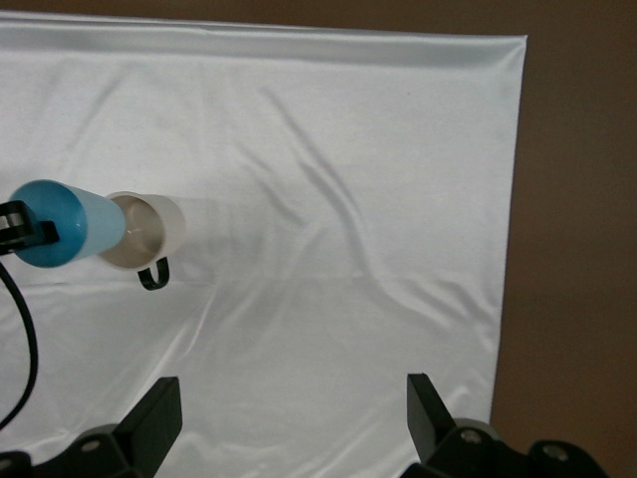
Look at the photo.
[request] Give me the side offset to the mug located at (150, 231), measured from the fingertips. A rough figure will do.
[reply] left 22 centimeters
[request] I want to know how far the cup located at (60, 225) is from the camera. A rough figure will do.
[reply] roughly 30 centimeters
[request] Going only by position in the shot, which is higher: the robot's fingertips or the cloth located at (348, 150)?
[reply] the cloth located at (348, 150)
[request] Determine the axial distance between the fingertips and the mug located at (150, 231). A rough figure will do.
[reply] roughly 37 centimeters
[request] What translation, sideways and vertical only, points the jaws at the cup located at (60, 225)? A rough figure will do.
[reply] left 19 centimeters, up 6 centimeters
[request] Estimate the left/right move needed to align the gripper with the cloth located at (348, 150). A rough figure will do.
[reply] right 5 centimeters
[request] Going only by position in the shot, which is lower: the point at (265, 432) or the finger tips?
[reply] the point at (265, 432)
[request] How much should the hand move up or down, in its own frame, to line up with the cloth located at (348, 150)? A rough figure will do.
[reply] up 14 centimeters
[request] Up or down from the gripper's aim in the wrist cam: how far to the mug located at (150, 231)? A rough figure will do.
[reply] up 3 centimeters
